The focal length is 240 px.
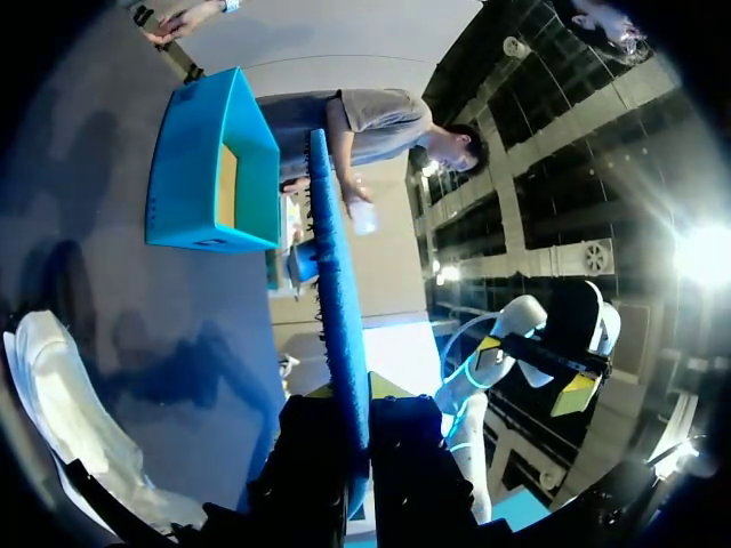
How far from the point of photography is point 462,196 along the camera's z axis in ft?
16.00

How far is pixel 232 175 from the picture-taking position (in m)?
0.57

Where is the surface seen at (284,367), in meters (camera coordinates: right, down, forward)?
(-0.560, 0.626, 1.590)

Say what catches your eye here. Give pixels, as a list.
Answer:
- insole (336, 285)

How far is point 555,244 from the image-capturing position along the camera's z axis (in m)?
2.99

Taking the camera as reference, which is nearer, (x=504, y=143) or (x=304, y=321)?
(x=304, y=321)

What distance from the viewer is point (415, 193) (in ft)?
20.57

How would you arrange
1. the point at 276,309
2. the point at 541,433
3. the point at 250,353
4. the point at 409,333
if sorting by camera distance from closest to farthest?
1. the point at 250,353
2. the point at 409,333
3. the point at 276,309
4. the point at 541,433

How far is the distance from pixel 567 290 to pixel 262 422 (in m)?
0.83

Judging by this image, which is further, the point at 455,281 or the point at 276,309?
the point at 455,281

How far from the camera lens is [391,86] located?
163.1 centimetres

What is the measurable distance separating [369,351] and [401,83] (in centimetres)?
238.9

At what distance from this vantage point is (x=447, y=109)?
4.47 m

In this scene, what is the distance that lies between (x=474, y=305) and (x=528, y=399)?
244.9cm

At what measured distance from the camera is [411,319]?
7.771ft

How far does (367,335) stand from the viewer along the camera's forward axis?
6.865ft

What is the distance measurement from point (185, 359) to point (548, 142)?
467.5 centimetres

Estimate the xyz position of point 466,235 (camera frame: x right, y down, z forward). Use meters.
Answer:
(2.308, -0.983, 5.003)
